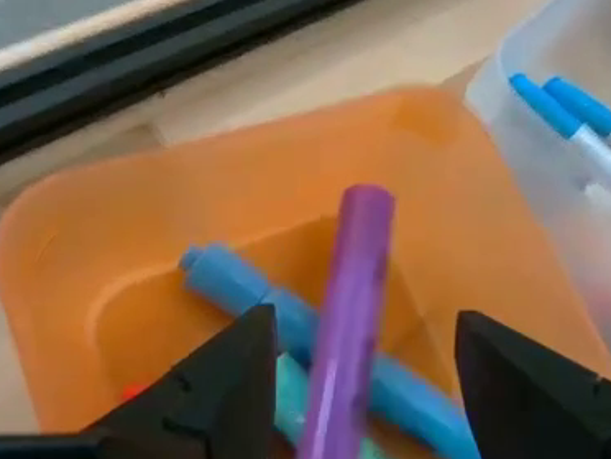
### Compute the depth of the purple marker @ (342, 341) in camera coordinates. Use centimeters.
15.2 centimeters

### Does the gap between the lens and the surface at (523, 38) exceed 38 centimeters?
nope

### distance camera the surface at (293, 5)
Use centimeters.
21.9 centimeters

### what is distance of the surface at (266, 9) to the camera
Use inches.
8.4 inches

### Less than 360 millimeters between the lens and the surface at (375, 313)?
yep

